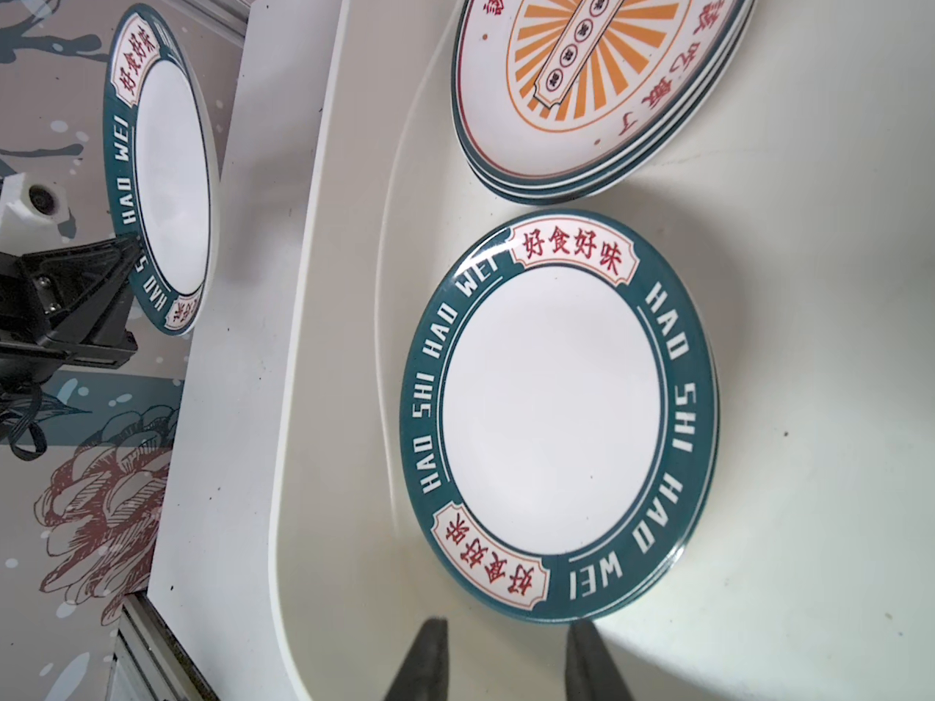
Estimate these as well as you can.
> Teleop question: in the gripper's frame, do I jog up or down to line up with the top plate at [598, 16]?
Up
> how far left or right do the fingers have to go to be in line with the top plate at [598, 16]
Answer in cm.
5.1 cm to the right
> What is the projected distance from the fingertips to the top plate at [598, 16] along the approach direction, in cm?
Around 23.6 cm
